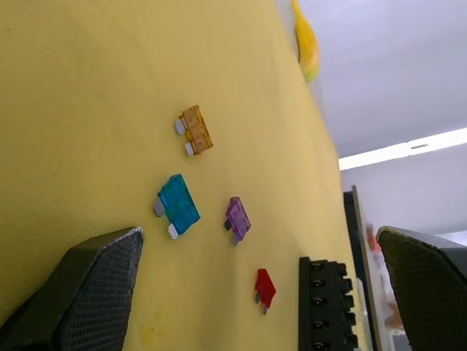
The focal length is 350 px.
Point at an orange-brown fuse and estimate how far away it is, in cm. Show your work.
Pixel: (196, 131)
Edge pixels: (184, 111), (201, 153)
Apparent size = √((201 - 184)² + (153 - 111)²) = 45 px
True size ≈ 1.8 cm
Depth = focal length · true size / apparent size = 350 · 1.8 / 45 = 14.0 cm
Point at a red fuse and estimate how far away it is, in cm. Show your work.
Pixel: (265, 287)
Edge pixels: (265, 269), (265, 314)
Apparent size = 314 - 269 = 45 px
True size ≈ 2.4 cm
Depth = focal length · true size / apparent size = 350 · 2.4 / 45 = 18.7 cm
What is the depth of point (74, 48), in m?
0.095
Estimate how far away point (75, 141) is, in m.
0.090
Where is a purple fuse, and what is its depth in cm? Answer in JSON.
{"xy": [238, 220], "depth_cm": 17.0}
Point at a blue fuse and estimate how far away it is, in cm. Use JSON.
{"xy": [178, 204], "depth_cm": 12.0}
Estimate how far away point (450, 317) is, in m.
0.068
